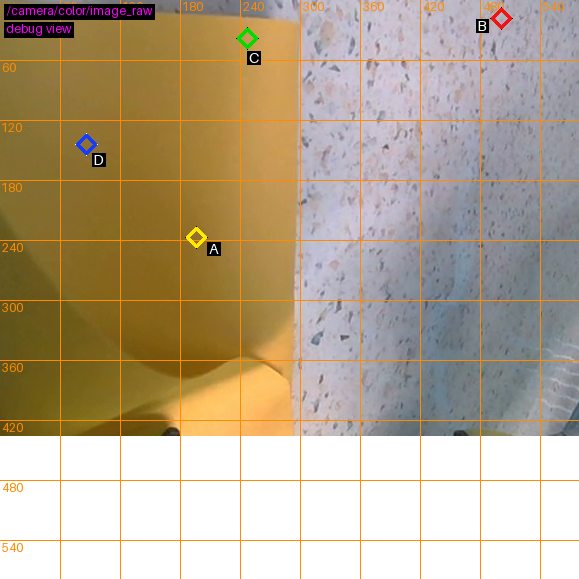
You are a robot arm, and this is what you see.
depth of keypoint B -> Maybe 17.8 centimetres.
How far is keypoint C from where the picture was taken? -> About 9.4 centimetres from the camera.
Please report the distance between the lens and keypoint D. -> Looks like 7.5 centimetres.
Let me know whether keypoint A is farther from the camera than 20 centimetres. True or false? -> false
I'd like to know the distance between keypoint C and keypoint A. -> Roughly 3.4 centimetres in a straight line.
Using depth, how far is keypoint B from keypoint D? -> Roughly 14.9 centimetres in a straight line.
